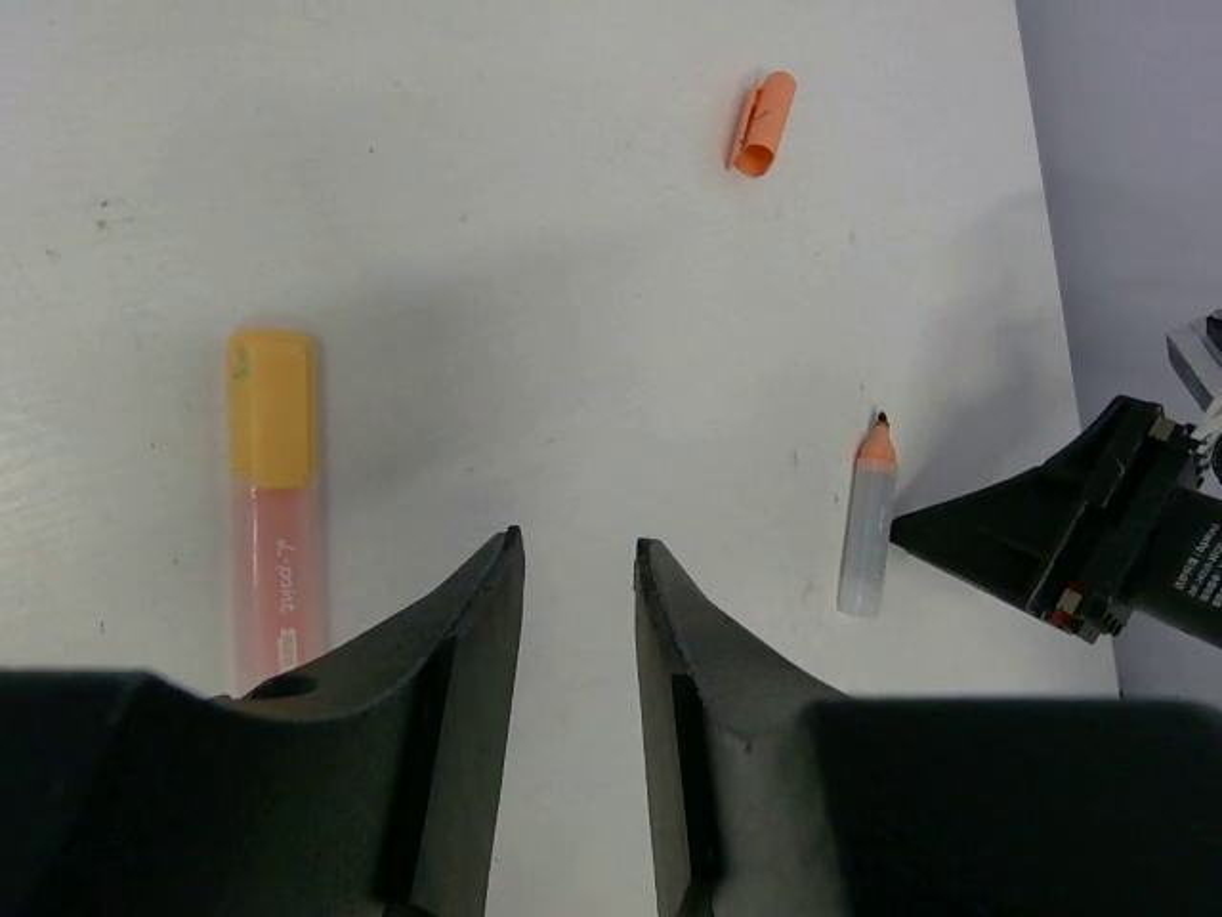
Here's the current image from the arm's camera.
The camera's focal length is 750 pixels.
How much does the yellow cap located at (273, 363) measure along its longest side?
0.045 metres

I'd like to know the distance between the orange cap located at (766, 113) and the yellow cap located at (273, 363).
0.225 metres

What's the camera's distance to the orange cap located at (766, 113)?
0.311 metres

